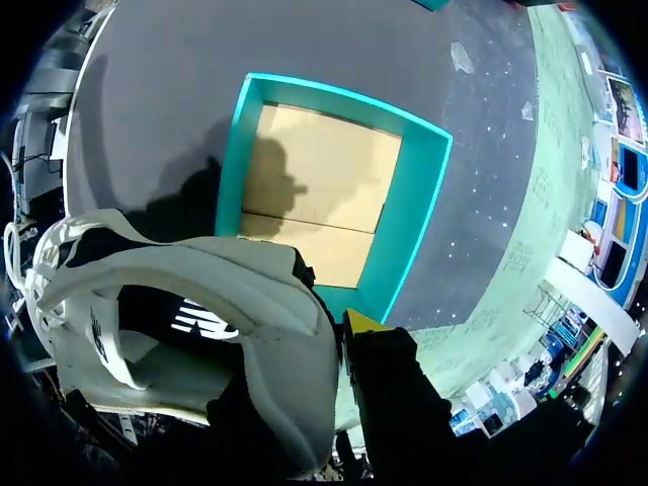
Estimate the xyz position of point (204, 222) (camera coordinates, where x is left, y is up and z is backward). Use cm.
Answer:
(24.9, 2.2, -37.7)

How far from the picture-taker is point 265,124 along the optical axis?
33.2 centimetres

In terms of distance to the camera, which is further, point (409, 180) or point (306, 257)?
point (306, 257)

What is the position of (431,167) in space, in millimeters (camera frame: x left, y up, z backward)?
(-164, 105, -304)

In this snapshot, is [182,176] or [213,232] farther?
[213,232]

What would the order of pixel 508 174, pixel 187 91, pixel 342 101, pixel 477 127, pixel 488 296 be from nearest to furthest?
pixel 342 101 < pixel 187 91 < pixel 477 127 < pixel 508 174 < pixel 488 296

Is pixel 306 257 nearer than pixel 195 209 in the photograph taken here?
No

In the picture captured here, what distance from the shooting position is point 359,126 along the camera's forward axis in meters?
0.36

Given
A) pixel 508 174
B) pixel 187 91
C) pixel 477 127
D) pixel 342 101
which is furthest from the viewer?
pixel 508 174

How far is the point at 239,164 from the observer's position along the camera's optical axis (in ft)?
0.93

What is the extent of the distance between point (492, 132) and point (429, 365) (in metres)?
2.97

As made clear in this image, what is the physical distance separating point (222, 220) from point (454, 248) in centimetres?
57.9

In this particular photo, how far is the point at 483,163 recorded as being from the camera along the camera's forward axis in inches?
17.56

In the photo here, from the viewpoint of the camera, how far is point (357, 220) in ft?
1.43

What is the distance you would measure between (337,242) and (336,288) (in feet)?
0.37

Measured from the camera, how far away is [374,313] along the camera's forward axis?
40.7 cm

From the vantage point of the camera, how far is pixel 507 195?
50.7cm

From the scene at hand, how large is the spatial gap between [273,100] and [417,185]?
0.29 m

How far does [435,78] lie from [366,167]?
282mm

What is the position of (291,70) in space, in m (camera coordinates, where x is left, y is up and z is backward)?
(0.068, 0.295, -0.303)

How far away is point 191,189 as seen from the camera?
34.9 cm

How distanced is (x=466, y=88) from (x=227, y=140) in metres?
0.56

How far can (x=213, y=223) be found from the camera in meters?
0.38
